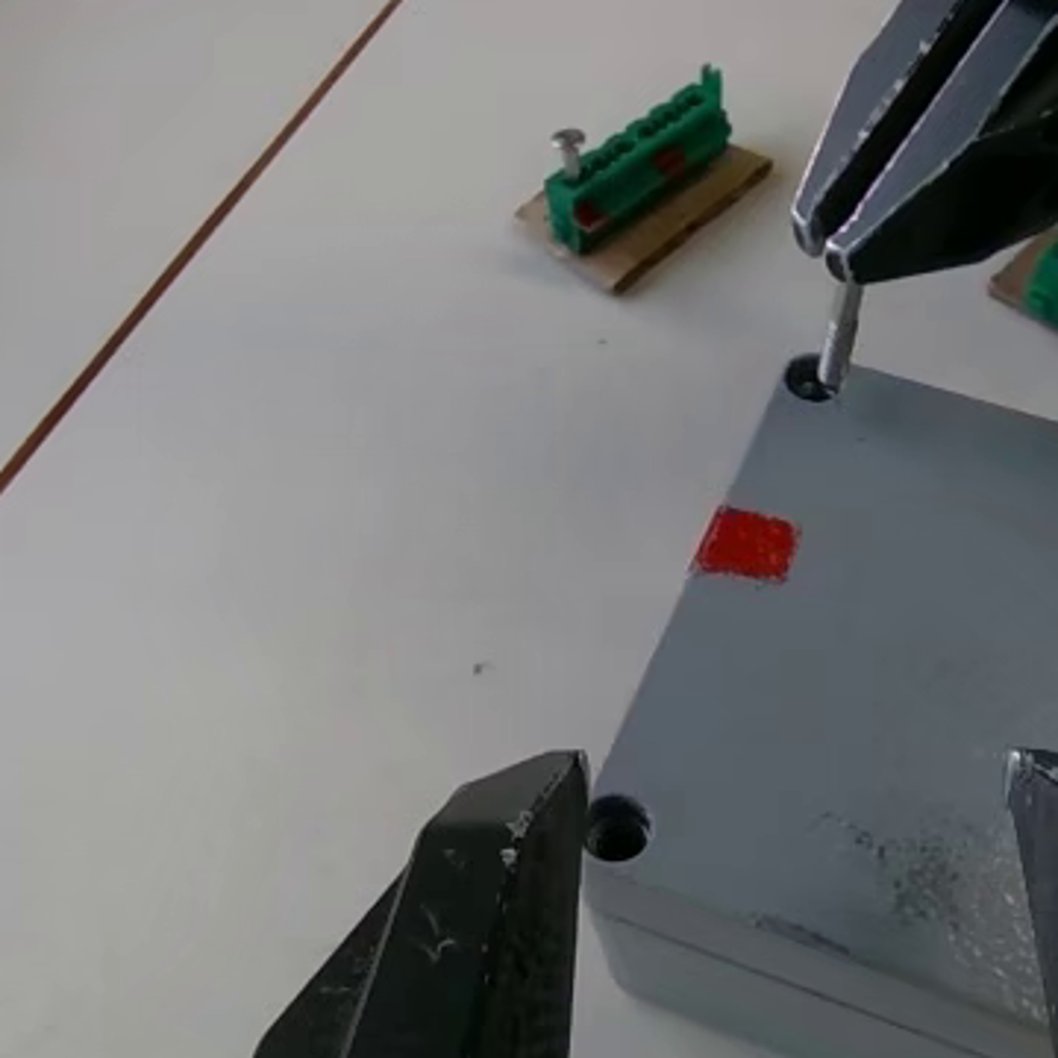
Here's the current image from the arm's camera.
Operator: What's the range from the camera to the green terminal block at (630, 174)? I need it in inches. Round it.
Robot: 9 in
